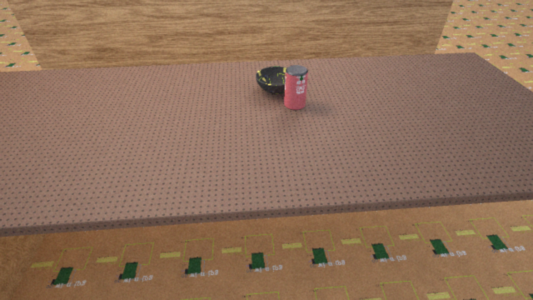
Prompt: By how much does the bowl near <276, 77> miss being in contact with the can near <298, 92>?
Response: 1.1 cm

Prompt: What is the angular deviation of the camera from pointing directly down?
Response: 50°

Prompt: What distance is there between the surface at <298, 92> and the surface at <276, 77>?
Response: 19.7 cm

